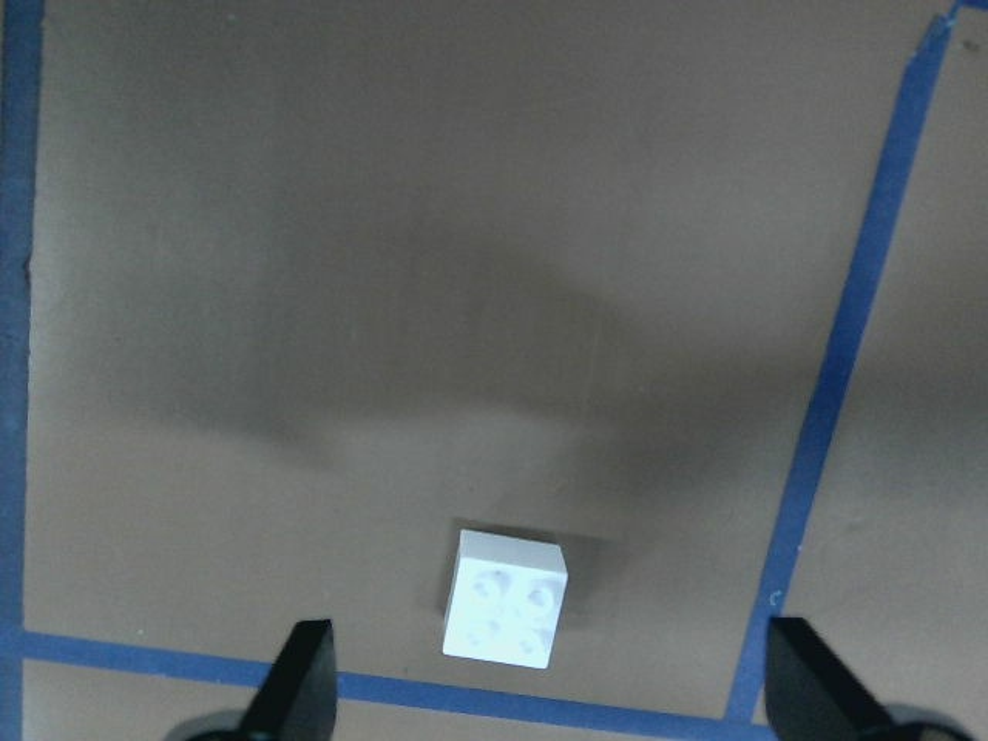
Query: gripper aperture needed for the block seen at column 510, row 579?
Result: That'd be about 3.2cm.
